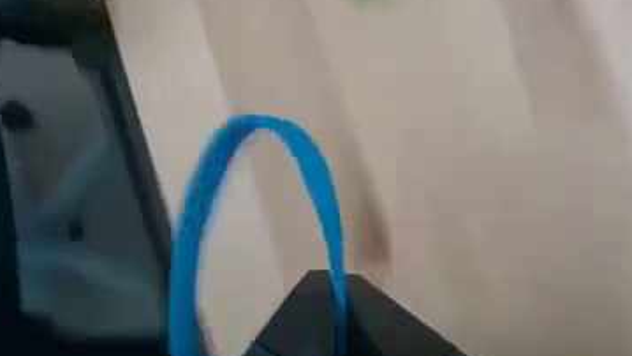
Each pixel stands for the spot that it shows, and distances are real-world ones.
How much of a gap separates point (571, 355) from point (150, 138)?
0.193 m

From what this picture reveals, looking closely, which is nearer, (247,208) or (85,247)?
(247,208)

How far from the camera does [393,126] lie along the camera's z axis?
22.7 cm

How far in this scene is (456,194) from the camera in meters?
0.220

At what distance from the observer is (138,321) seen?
261mm

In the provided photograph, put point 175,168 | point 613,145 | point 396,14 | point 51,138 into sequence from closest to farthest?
1. point 613,145
2. point 396,14
3. point 175,168
4. point 51,138

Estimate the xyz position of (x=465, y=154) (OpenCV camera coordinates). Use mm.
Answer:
(56, -9, 219)

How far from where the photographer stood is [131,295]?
262 mm

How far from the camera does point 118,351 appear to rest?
0.866ft

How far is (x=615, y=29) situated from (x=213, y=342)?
199 mm

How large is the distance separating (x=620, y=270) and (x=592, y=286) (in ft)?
0.035

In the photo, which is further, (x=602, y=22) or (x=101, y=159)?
(x=101, y=159)

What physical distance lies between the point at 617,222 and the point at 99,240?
0.715ft

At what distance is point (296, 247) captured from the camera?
0.239 m

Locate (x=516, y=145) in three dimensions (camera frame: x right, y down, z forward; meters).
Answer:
(0.073, -0.012, 0.214)

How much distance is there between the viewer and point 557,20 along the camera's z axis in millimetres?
211

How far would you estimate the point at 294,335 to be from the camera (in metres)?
0.076
